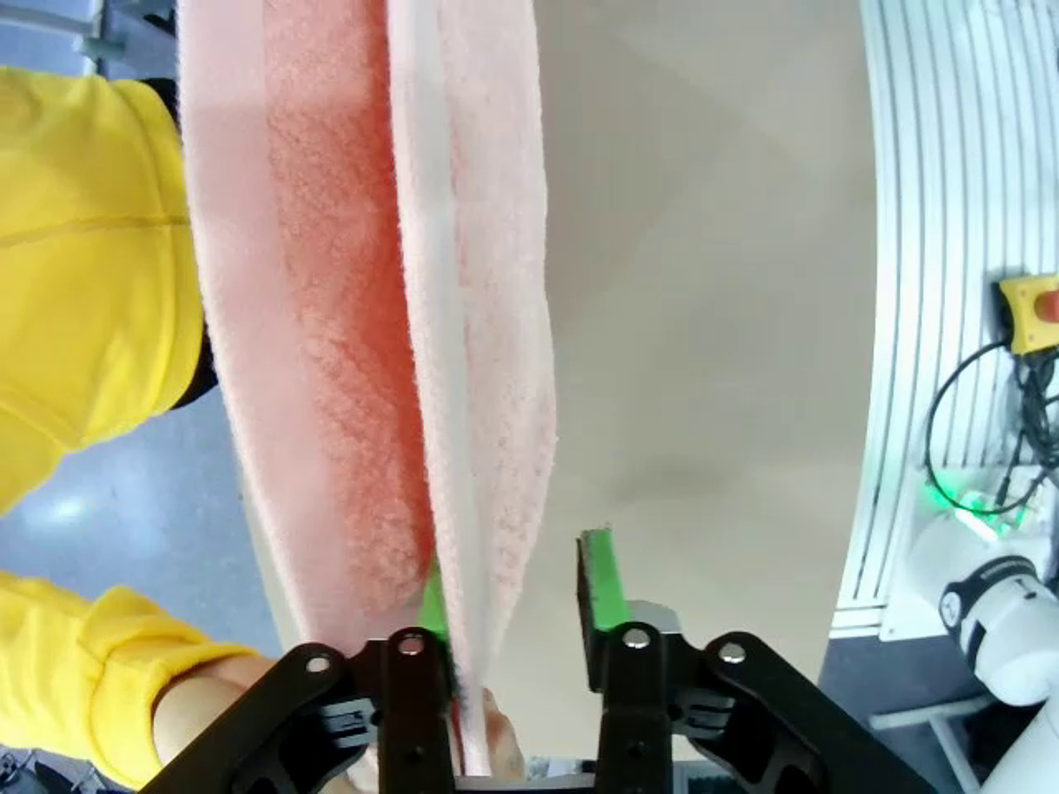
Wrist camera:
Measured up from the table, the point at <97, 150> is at 4.6 in.
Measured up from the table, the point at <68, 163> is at 5.9 in.
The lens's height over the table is 18.7 in.
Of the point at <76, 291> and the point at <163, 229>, the point at <76, 291> is higher.
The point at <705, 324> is 0.0 in above the table.
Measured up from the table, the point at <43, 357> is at 7.3 in.
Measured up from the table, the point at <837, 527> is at 0.0 in.
